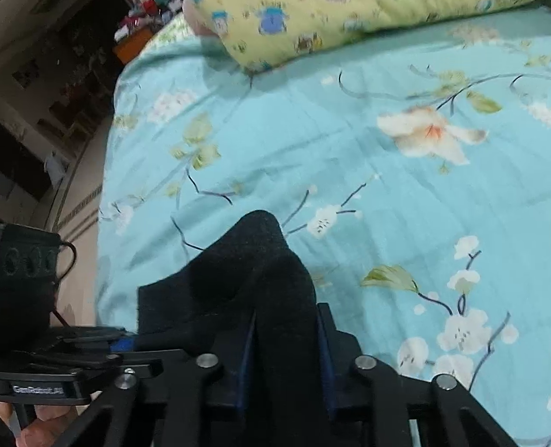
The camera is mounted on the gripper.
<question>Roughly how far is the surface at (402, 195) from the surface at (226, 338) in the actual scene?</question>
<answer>12.4 centimetres</answer>
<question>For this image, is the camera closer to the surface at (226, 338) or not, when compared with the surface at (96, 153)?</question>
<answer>yep</answer>
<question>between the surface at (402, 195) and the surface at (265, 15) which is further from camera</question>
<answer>the surface at (265, 15)</answer>
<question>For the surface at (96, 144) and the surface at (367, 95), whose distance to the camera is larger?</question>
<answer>the surface at (96, 144)</answer>
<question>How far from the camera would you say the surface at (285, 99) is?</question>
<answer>23.4 centimetres</answer>
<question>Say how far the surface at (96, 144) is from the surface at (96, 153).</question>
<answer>33.0 centimetres</answer>
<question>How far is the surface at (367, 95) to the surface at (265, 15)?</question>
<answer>14.2 centimetres</answer>
